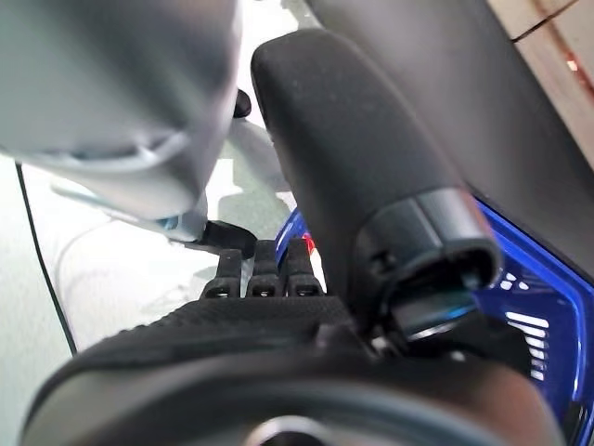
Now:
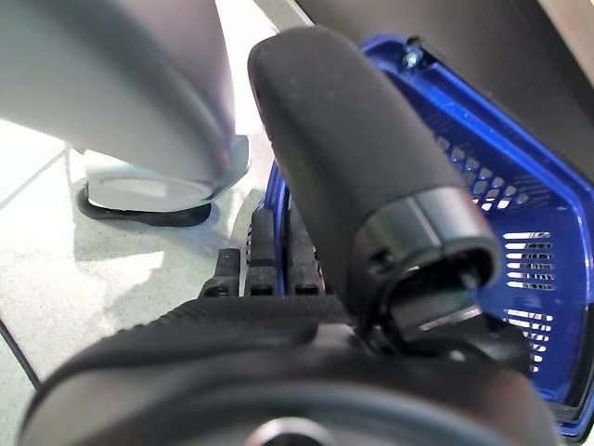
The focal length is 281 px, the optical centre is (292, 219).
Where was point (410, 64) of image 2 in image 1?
hidden
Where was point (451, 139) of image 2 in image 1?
hidden
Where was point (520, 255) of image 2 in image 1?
hidden
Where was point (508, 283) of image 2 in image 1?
hidden
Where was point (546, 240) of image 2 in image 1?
[544, 328]
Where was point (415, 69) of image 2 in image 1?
hidden
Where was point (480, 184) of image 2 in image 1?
hidden
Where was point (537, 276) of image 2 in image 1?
hidden
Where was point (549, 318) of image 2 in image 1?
hidden
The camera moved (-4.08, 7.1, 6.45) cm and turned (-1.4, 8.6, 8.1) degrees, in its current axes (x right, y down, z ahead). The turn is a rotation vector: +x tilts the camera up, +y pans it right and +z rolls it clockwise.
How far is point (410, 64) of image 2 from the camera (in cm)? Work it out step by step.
In image 1: hidden, so can't triangulate
Depth ≈ 26.2 cm
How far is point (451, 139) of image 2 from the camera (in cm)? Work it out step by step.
In image 1: hidden, so can't triangulate
Depth ≈ 33.5 cm
